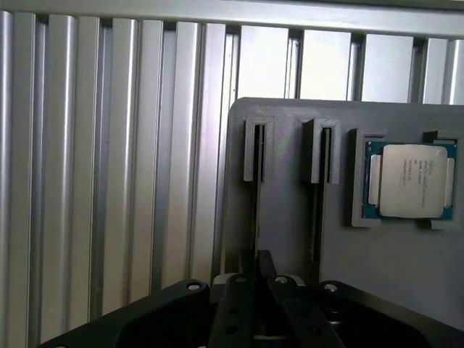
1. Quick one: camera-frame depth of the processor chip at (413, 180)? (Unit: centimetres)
16.1 centimetres
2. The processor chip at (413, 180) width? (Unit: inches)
1.5 inches
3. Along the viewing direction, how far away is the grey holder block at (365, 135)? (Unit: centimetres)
16.3 centimetres
